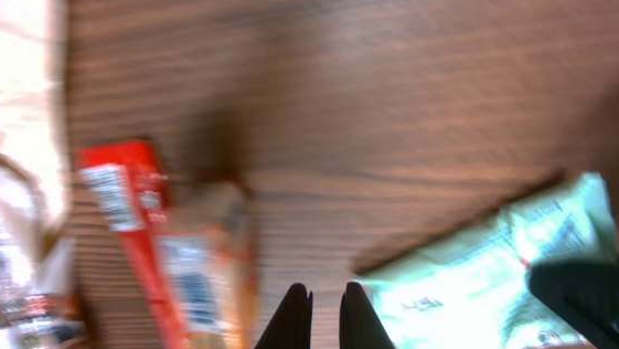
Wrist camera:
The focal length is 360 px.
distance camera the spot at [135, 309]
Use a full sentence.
The camera sees the spot at [135, 309] at a depth of 0.203 meters.

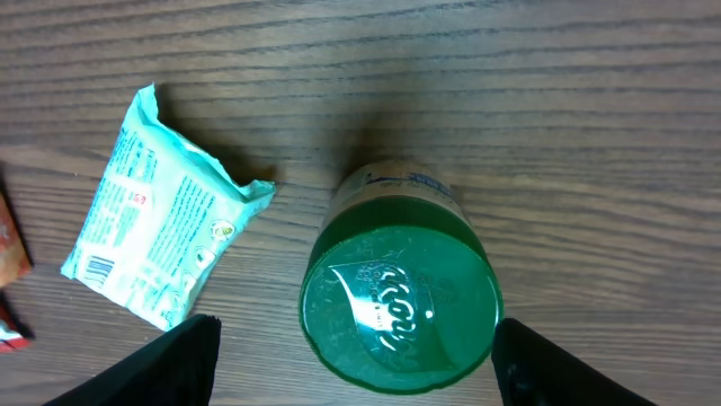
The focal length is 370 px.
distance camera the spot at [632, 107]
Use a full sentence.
The camera sees the spot at [632, 107] at a depth of 0.167 meters.

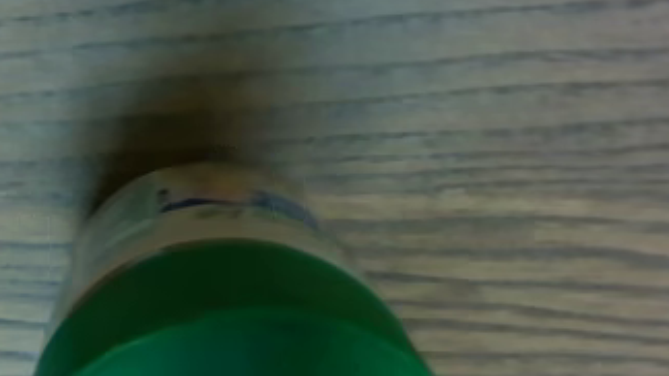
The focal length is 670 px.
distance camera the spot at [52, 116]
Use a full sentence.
The camera sees the spot at [52, 116] at a depth of 0.151 meters.

